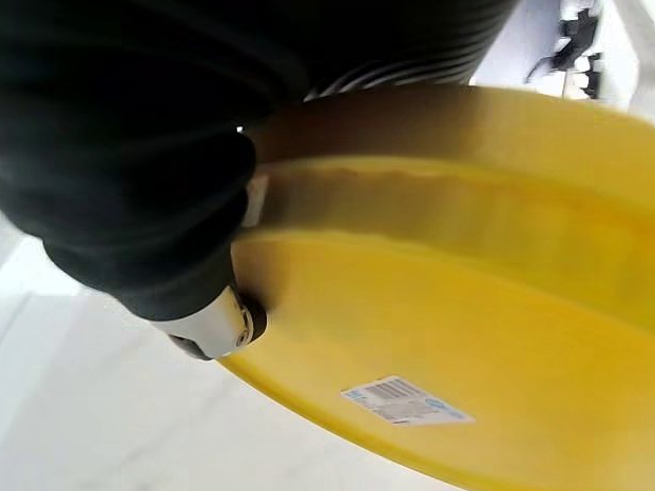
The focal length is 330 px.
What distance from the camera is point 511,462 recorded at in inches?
5.97

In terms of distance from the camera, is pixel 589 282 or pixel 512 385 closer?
pixel 589 282

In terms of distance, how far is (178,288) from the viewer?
2.60 inches

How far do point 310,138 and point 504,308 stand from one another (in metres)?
0.057

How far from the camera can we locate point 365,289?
0.088 metres

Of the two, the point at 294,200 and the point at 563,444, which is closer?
the point at 294,200

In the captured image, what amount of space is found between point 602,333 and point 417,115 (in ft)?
0.193

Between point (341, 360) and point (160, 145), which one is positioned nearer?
point (160, 145)

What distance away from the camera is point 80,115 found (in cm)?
4.2

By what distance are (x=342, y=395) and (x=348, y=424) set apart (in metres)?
0.047

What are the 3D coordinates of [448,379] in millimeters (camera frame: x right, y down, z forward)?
(41, 46, 114)

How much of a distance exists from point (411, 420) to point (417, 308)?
0.097 m

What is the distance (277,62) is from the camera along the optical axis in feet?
0.202

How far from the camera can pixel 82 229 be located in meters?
0.052

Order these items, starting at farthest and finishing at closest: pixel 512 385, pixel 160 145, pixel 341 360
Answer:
pixel 341 360, pixel 512 385, pixel 160 145

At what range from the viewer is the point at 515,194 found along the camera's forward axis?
53 millimetres

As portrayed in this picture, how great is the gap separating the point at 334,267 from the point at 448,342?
4.2cm

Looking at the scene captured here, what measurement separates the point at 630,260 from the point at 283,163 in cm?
5.9

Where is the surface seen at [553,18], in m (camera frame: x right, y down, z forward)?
(0.483, -0.488, 0.766)

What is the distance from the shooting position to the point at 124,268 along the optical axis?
5.9cm

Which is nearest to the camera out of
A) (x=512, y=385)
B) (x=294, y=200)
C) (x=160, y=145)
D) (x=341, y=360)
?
(x=160, y=145)

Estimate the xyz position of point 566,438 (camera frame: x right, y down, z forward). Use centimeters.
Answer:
(8.3, 6.7, 11.8)

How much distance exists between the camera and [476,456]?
16.3 cm
